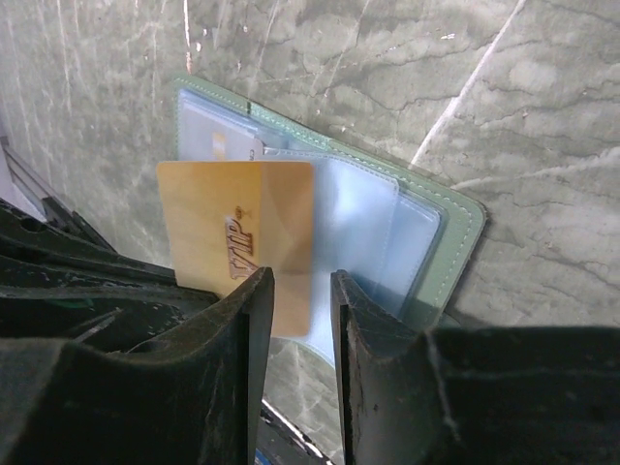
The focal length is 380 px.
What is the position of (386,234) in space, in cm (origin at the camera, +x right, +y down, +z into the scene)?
(2.4, 0.2, 13.2)

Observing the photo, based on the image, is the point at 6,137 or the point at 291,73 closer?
the point at 291,73

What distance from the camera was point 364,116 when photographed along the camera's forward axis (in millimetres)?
126

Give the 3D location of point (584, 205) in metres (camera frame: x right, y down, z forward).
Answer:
(0.065, -0.006, 0.092)

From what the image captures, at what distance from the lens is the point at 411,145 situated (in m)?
0.118

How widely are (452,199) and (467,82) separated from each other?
1.29 inches

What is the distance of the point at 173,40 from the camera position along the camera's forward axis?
18.7cm

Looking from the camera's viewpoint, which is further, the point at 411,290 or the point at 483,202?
the point at 411,290

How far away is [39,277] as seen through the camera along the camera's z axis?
0.444ft

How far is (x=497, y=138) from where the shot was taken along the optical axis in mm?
100

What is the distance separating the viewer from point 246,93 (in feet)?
0.533

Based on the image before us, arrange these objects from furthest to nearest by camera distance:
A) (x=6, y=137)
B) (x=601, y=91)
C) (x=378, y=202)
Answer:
1. (x=6, y=137)
2. (x=378, y=202)
3. (x=601, y=91)

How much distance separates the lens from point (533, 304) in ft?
0.352

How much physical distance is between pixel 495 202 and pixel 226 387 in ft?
0.275

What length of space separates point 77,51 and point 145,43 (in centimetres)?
11.0

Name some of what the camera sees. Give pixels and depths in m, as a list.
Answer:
- card holder [456,243]: 0.118 m
- gold card [237,223]: 0.152 m

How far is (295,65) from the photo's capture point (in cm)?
13.9

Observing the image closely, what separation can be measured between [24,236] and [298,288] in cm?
10.8
